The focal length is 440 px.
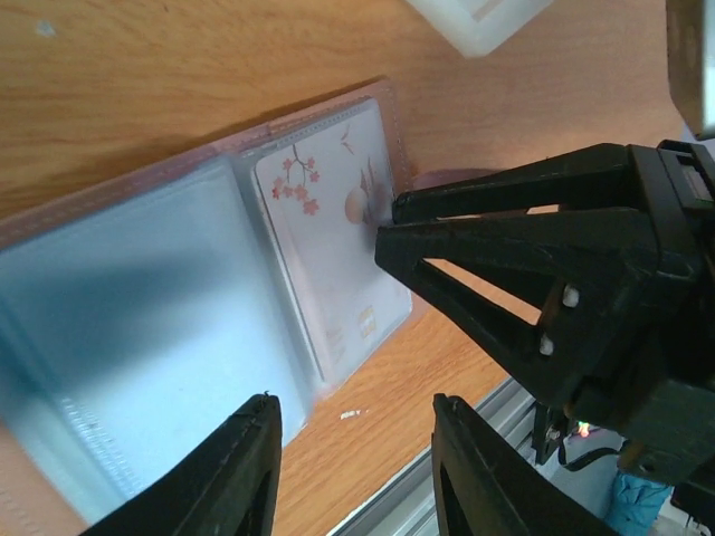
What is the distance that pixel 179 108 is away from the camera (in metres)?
0.111

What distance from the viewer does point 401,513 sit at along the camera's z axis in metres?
0.249

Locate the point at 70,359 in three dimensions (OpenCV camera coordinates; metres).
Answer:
(-0.064, 0.021, 0.099)

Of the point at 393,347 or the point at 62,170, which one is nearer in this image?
the point at 62,170

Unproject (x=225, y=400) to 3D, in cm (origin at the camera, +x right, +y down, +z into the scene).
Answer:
(-3.8, 4.0, 12.9)

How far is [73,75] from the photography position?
0.094m

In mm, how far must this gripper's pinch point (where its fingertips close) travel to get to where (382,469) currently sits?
143

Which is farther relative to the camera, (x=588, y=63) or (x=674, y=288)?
(x=588, y=63)

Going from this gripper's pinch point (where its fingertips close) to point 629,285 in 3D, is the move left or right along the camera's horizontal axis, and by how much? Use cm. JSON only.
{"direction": "right", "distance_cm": 6.6}

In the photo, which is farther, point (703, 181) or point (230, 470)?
point (703, 181)

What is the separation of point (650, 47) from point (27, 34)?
1.467ft

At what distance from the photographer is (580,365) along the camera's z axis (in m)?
0.124

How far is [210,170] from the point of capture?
4.43 inches

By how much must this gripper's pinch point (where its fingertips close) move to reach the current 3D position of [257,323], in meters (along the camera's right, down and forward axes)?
(-0.030, -0.016, 0.037)

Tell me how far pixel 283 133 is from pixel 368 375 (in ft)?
0.363

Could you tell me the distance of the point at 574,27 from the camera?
0.850 ft

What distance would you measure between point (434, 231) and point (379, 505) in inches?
6.71

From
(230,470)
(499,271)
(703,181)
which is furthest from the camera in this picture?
(499,271)

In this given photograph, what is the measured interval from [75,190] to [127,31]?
0.126ft

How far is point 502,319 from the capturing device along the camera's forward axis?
0.149 m

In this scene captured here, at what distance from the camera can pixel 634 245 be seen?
4.10 inches

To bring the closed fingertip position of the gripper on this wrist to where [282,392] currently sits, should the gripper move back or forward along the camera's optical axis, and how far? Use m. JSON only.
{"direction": "forward", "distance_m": 0.050}

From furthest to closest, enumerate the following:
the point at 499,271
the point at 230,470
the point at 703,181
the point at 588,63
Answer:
1. the point at 588,63
2. the point at 499,271
3. the point at 703,181
4. the point at 230,470

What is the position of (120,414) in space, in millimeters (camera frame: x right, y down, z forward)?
(-59, 38, 109)

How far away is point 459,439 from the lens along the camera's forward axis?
0.078 metres

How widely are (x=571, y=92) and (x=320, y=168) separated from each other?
0.216 meters

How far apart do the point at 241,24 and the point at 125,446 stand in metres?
0.116
